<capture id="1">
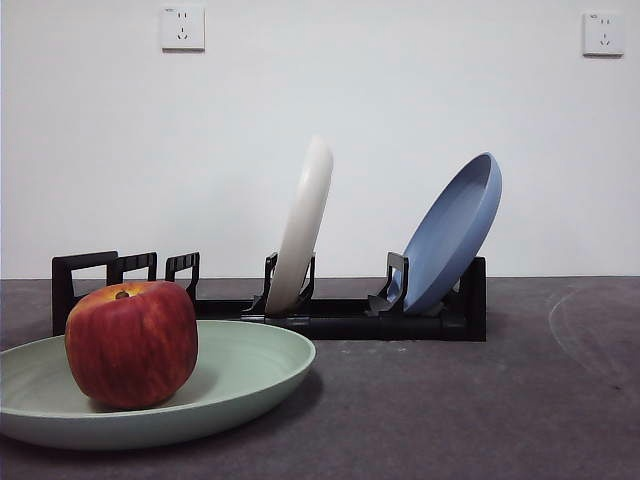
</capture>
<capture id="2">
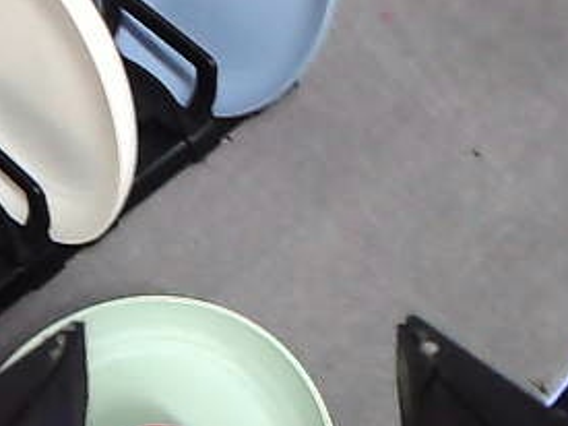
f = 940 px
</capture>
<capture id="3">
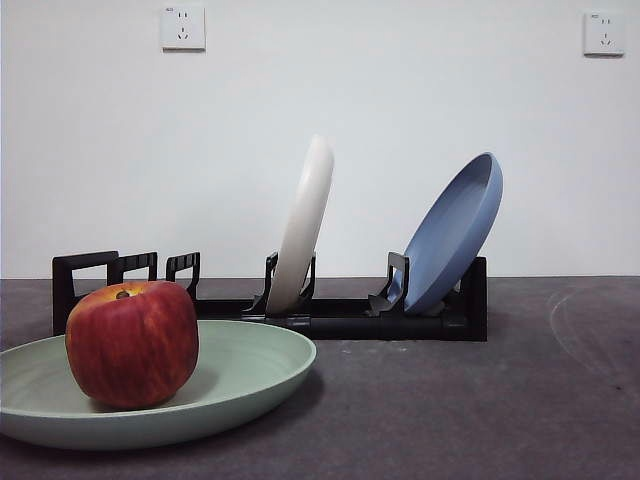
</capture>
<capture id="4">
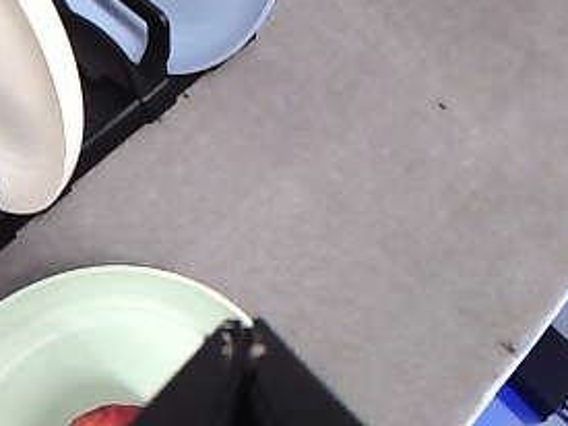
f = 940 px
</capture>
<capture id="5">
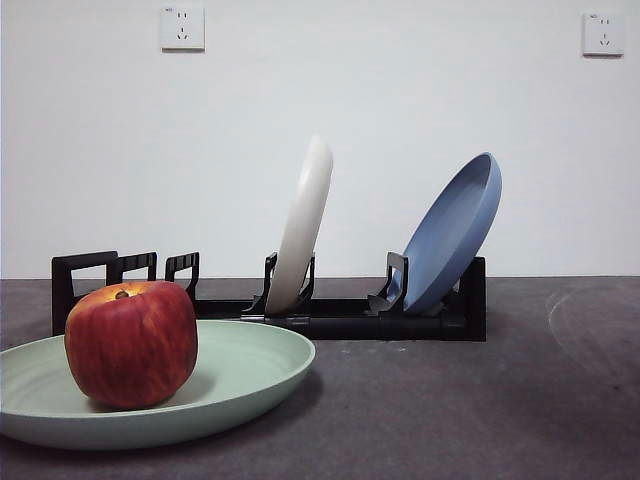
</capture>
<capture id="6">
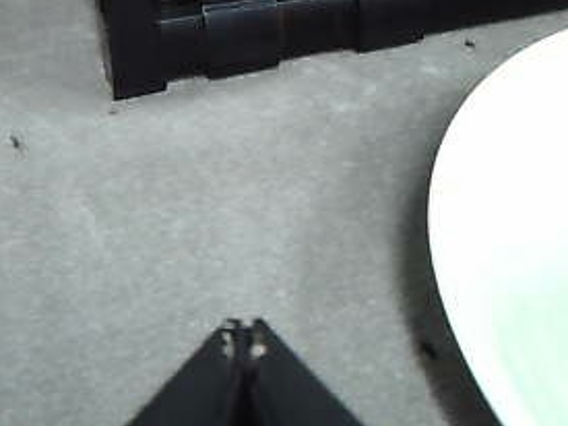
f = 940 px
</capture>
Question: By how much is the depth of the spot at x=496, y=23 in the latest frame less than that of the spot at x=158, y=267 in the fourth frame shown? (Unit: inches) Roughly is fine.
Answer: 9 inches.

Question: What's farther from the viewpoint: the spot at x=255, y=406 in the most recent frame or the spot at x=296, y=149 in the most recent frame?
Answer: The spot at x=296, y=149 in the most recent frame.

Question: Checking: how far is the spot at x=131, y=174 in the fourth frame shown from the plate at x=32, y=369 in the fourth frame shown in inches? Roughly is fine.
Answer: 5 inches.

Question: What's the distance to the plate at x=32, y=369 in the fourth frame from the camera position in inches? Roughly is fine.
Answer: 20 inches.

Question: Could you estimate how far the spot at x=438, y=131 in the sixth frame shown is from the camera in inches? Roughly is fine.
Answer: 11 inches.

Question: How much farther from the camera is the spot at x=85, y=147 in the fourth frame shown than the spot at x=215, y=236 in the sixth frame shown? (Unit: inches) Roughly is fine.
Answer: 12 inches.

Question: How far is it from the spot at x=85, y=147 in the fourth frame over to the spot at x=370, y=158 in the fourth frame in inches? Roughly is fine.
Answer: 7 inches.

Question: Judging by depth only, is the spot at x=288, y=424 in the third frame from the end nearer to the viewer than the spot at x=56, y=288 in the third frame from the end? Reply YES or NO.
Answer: YES.

